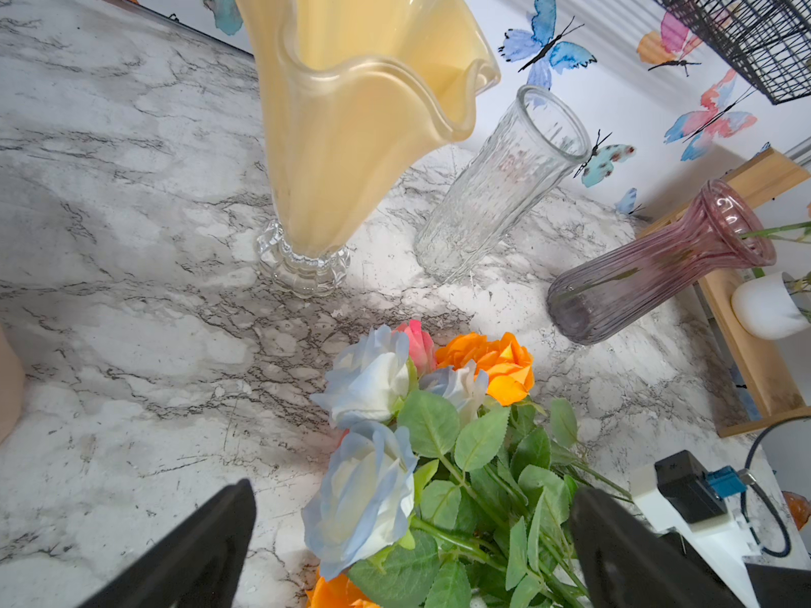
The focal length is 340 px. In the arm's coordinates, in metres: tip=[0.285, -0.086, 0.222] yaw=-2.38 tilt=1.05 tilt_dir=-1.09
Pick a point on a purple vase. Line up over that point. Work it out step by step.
Purple vase: pixel (606, 292)
Going straight down, the gripper lands at: (327, 508)
Gap right in the image ≈ 0.313 m
Gap up in the image ≈ 0.213 m
Image right, in the arm's axes = (cos(yaw), sin(yaw)) = (cos(-2.38), sin(-2.38)) = (-0.724, -0.690)
Image up, in the arm's axes = (-sin(yaw), cos(yaw)) = (0.690, -0.724)
Move = gap right × image right + gap up × image up = 0.313 × (-0.724, -0.690) + 0.213 × (0.690, -0.724) = (-0.080, -0.370) m
New position = tip + move = (0.285, -0.086) + (-0.080, -0.370) = (0.205, -0.456) m
Distance to move = √((-0.080)² + (-0.370)²) = 0.379 m
Lined up before the move (within 0.02 m)? 0.379 ≥ 0.02, so no
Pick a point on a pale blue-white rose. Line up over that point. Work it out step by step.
Pale blue-white rose: pixel (357, 514)
Going straight down, the gripper lands at: (327, 508)
Gap right in the image ≈ 0.013 m
Gap up in the image ≈ -0.003 m
Image right, in the arm's axes = (cos(yaw), sin(yaw)) = (cos(-2.38), sin(-2.38)) = (-0.724, -0.690)
Image up, in the arm's axes = (-sin(yaw), cos(yaw)) = (0.690, -0.724)
Move = gap right × image right + gap up × image up = 0.013 × (-0.724, -0.690) + (-0.003) × (0.690, -0.724) = (-0.011, -0.007) m
New position = tip + move = (0.285, -0.086) + (-0.011, -0.007) = (0.274, -0.093) m
Distance to move = √((-0.011)² + (-0.007)²) = 0.013 m
Lined up before the move (within 0.02 m)? 0.013 < 0.02, so yes
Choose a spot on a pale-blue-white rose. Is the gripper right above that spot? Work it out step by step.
Pale-blue-white rose: pixel (458, 385)
Going straight down, the gripper lands at: (327, 508)
Gap right in the image ≈ 0.085 m
Gap up in the image ≈ 0.071 m
Image right, in the arm's axes = (cos(yaw), sin(yaw)) = (cos(-2.38), sin(-2.38)) = (-0.724, -0.690)
Image up, in the arm's axes = (-sin(yaw), cos(yaw)) = (0.690, -0.724)
Move = gap right × image right + gap up × image up = 0.085 × (-0.724, -0.690) + 0.071 × (0.690, -0.724) = (-0.013, -0.110) m
New position = tip + move = (0.285, -0.086) + (-0.013, -0.110) = (0.272, -0.196) m
Distance to move = √((-0.013)² + (-0.110)²) = 0.111 m
Lined up (within 0.02 m)? 0.111 ≥ 0.02, so no
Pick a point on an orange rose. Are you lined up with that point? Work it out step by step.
Orange rose: pixel (502, 357)
Going straight down, the gripper lands at: (327, 508)
Gap right in the image ≈ 0.145 m
Gap up in the image ≈ 0.108 m
Image right, in the arm's axes = (cos(yaw), sin(yaw)) = (cos(-2.38), sin(-2.38)) = (-0.724, -0.690)
Image up, in the arm's axes = (-sin(yaw), cos(yaw)) = (0.690, -0.724)
Move = gap right × image right + gap up × image up = 0.145 × (-0.724, -0.690) + 0.108 × (0.690, -0.724) = (-0.030, -0.178) m
New position = tip + move = (0.285, -0.086) + (-0.030, -0.178) = (0.255, -0.264) m
Distance to move = √((-0.030)² + (-0.178)²) = 0.181 m
Lined up (within 0.02 m)? 0.181 ≥ 0.02, so no
